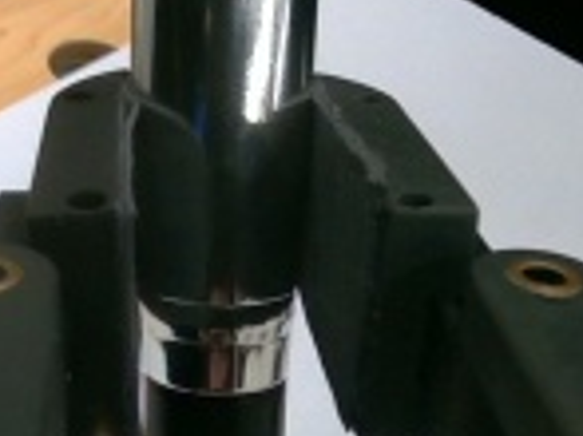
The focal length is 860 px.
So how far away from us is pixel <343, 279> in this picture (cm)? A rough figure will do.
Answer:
10
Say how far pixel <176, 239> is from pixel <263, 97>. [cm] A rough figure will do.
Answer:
2
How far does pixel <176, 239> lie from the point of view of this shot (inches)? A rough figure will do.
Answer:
4
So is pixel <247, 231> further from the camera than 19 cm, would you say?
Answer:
no
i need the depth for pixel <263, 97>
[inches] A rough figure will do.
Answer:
4
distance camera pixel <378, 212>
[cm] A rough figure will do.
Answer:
9
